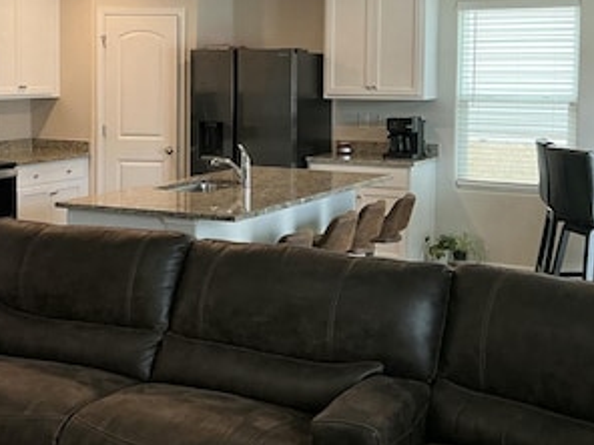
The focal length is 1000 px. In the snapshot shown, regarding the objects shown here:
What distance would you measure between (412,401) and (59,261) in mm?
1534

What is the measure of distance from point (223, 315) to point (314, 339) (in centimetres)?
36

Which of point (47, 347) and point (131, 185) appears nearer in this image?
point (47, 347)

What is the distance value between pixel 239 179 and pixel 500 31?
2.78 metres

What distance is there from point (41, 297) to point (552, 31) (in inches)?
192

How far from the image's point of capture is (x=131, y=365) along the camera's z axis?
3.63 meters

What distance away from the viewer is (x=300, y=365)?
3.42m

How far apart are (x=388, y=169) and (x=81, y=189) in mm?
2389

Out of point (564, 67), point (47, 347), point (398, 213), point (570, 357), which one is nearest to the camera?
point (570, 357)

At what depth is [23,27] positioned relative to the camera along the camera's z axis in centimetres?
744

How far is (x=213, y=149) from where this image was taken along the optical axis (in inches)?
300

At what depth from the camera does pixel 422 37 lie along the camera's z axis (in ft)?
24.6

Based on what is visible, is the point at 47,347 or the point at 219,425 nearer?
the point at 219,425

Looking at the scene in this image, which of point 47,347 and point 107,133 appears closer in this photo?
point 47,347

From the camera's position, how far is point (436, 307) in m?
3.33

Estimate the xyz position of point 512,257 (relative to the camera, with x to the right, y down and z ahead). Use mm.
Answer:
(1604, 250, 7756)

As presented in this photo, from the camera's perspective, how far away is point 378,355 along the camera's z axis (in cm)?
334

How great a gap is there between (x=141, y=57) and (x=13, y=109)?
1.15 m

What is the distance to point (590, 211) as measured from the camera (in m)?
6.10

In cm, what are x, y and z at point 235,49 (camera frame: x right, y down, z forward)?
(-46, -132, 752)

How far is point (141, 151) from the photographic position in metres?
7.84

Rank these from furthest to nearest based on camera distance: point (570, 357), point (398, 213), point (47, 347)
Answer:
point (398, 213), point (47, 347), point (570, 357)

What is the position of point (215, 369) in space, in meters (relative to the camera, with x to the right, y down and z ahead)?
(-0.28, 0.51, 3.52)
